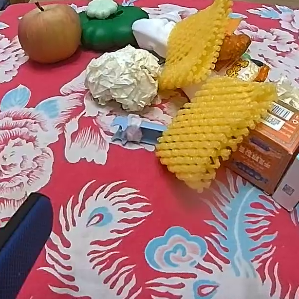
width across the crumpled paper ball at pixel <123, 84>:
6.4 centimeters.
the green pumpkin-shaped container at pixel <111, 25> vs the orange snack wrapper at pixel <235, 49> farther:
The green pumpkin-shaped container.
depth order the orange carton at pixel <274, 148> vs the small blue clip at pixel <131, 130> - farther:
The small blue clip.
